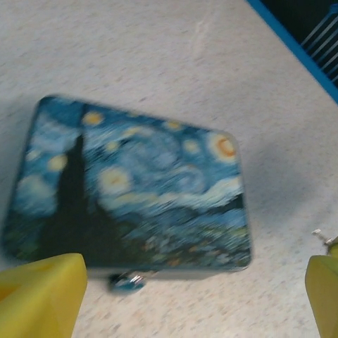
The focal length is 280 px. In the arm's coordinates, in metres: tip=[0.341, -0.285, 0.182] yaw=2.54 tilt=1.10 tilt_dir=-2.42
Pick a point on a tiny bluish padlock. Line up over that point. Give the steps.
Tiny bluish padlock: pixel (129, 281)
Where the gripper would land: (107, 310)
Error right in the picture ≈ 0.008 m
Error up in the picture ≈ 0.018 m
Picture right, in the arm's axes = (cos(yaw), sin(yaw)) = (cos(2.54), sin(2.54)) = (-0.824, 0.566)
Picture up, in the arm's axes = (-sin(yaw), cos(yaw)) = (-0.566, -0.824)
Move = error right × picture right + error up × picture up = 0.008 × (-0.824, 0.566) + 0.018 × (-0.566, -0.824) = (-0.017, -0.010) m
New position = tip + move = (0.341, -0.285) + (-0.017, -0.010) = (0.324, -0.295) m
Length of the move = √((-0.017)² + (-0.010)²) = 0.01972 m
Lined up before the move (within 0.02 m)? 0.01972 < 0.02, so yes
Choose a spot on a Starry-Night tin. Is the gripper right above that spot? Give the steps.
Starry-Night tin: pixel (135, 190)
Where the gripper would land: (107, 310)
Error right in the picture ≈ -0.006 m (measured parallel to the ground, though from here the point appears right of the landing spot)
Error up in the picture ≈ 0.074 m
Picture right, in the arm's axes = (cos(yaw), sin(yaw)) = (cos(2.54), sin(2.54)) = (-0.824, 0.566)
Picture up, in the arm's axes = (-sin(yaw), cos(yaw)) = (-0.566, -0.824)
Move = error right × picture right + error up × picture up = -0.006 × (-0.824, 0.566) + 0.074 × (-0.566, -0.824) = (-0.037, -0.064) m
New position = tip + move = (0.341, -0.285) + (-0.037, -0.064) = (0.304, -0.349) m
Length of the move = √((-0.037)² + (-0.064)²) = 0.074 m
Lined up (within 0.02 m)? 0.074 ≥ 0.02, so no
